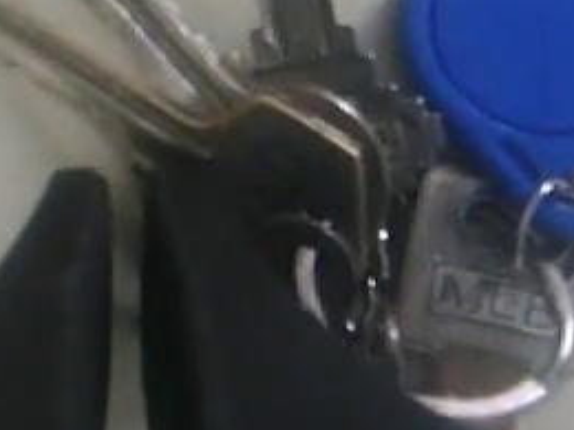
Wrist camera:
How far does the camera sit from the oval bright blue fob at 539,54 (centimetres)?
The oval bright blue fob at 539,54 sits about 12.4 centimetres away.
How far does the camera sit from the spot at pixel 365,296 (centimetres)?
The spot at pixel 365,296 sits about 12.2 centimetres away.
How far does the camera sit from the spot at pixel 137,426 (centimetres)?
The spot at pixel 137,426 sits about 12.9 centimetres away.
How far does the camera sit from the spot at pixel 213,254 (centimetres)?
The spot at pixel 213,254 sits about 10.7 centimetres away.
